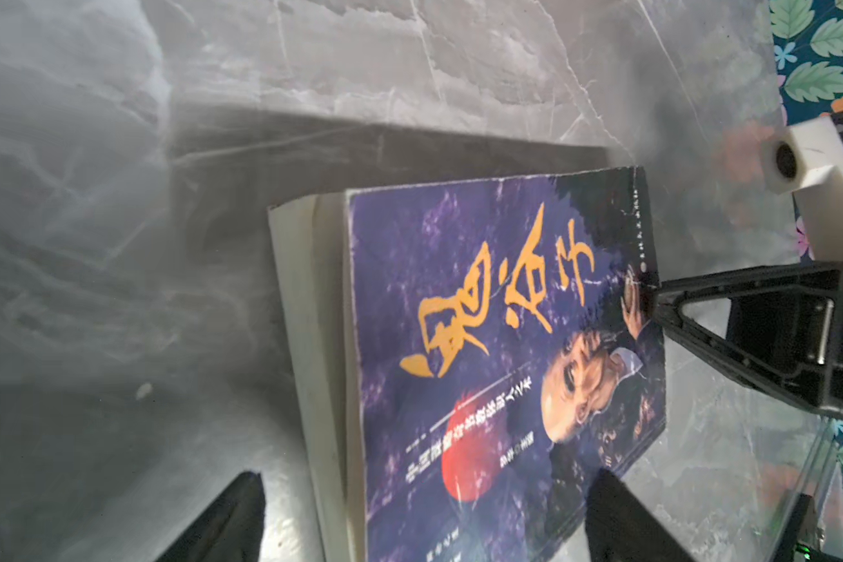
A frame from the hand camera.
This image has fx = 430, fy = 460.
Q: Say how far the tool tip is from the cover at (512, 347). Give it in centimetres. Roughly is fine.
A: It's 7 cm.
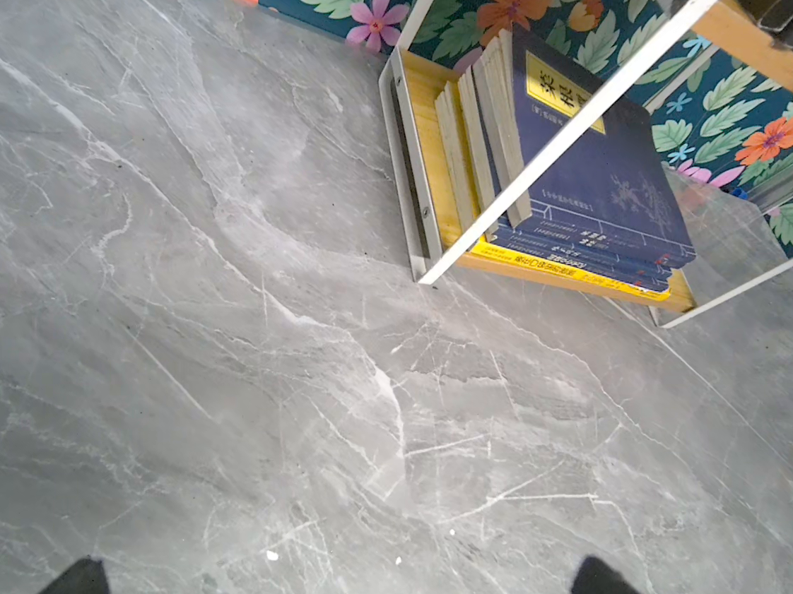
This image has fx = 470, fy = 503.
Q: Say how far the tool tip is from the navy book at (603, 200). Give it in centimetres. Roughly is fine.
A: It's 33 cm.
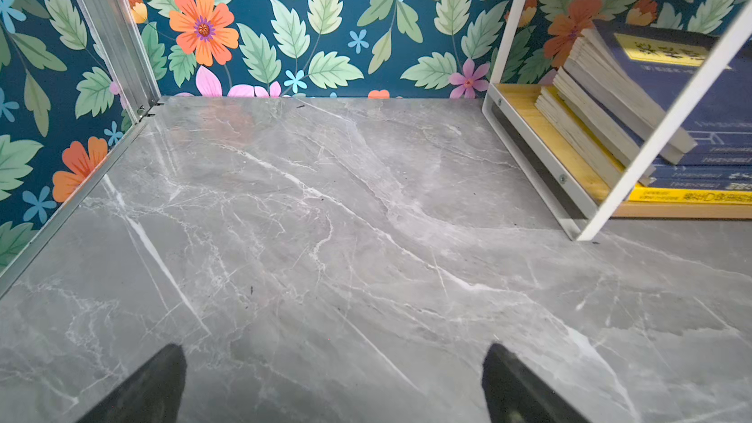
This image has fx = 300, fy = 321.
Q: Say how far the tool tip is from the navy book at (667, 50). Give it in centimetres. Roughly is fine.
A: It's 35 cm.
